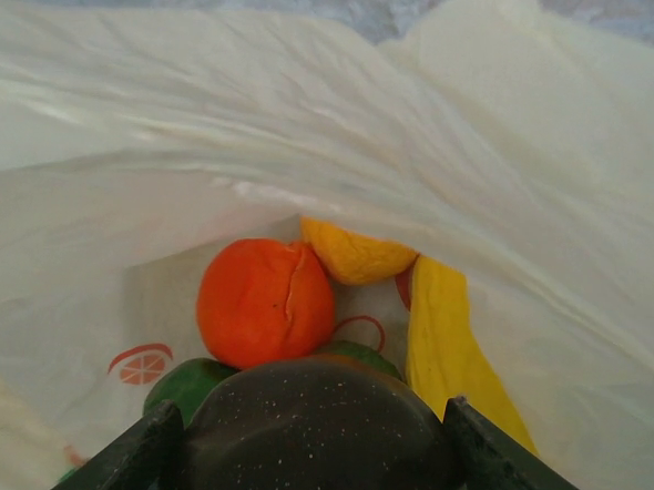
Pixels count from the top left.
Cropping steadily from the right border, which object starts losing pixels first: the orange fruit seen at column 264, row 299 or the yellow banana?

The yellow banana.

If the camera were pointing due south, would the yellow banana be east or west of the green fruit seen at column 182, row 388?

West.

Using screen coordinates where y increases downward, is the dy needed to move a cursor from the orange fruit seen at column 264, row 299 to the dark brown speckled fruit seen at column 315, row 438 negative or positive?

Positive.

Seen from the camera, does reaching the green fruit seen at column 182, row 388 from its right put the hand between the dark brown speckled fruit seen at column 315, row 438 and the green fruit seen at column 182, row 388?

Yes.

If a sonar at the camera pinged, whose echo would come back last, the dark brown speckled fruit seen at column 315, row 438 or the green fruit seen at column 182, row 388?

The green fruit.

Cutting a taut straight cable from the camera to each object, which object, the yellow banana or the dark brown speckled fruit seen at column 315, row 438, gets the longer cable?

The yellow banana.

